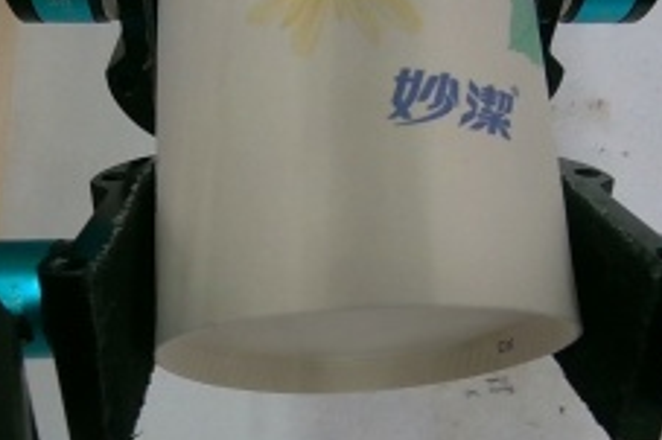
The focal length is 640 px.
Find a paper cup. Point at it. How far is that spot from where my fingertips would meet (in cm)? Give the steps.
Where the fingertips would meet: pixel (344, 272), depth ≈ 11.2 cm
Paper cup: pixel (365, 272), depth ≈ 6.3 cm
Ahead = object depth - fingertip depth = 6.3 - 11.2 = -4.9 cm
Right of the fingertips ≈ -0.2 cm
Down from the fingertips ≈ -0.3 cm
Distance = sqrt(ahead^2 + right^2 + down^2) = sqrt((-4.9)^2 + (-0.2)^2 + (-0.3)^2) = 4.9 cm
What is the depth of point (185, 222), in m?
0.073
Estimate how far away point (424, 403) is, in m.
0.201
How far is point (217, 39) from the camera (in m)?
0.072
